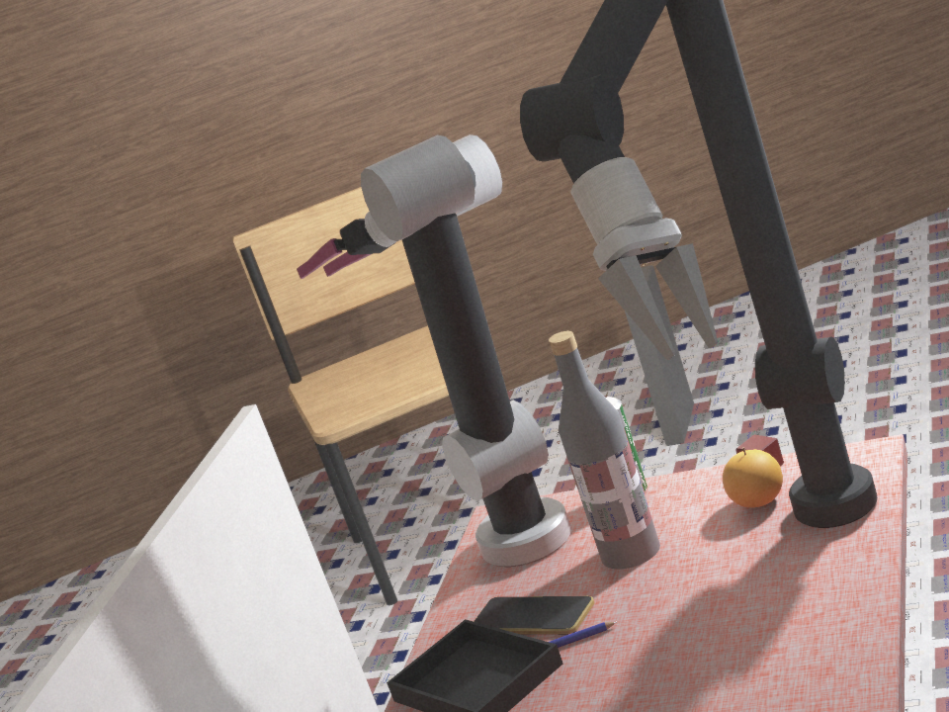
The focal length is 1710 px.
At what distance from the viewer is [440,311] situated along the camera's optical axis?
204.8 cm

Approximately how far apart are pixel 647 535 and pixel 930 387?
221.6 cm

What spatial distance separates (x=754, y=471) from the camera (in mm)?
2084

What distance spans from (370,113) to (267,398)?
2.735 ft

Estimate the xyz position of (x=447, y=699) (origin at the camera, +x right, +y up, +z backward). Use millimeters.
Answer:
(-30, -381, -1892)

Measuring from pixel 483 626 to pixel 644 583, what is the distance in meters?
0.199

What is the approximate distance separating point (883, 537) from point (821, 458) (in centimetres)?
11.5

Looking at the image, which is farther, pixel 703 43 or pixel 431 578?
pixel 431 578

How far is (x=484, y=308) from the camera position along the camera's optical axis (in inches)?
189.59

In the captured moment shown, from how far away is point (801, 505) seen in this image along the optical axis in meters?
2.027

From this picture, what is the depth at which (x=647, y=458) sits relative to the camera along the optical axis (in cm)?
423.8

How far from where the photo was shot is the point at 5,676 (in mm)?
4254

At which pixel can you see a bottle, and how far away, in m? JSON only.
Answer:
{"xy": [602, 465], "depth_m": 2.032}

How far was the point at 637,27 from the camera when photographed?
5.759 feet

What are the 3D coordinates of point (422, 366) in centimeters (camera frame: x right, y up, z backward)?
(-12.1, -2.4, -398.7)

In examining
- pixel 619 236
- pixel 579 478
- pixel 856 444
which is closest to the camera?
pixel 619 236

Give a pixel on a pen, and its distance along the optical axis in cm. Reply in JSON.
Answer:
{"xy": [582, 634], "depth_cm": 196.5}

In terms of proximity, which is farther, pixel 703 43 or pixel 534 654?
pixel 534 654

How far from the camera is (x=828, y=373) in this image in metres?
1.954
